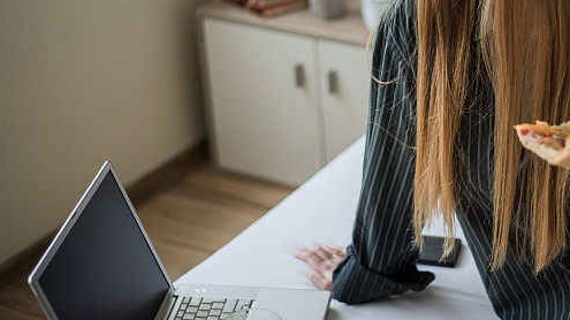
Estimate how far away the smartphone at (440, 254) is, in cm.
190.0
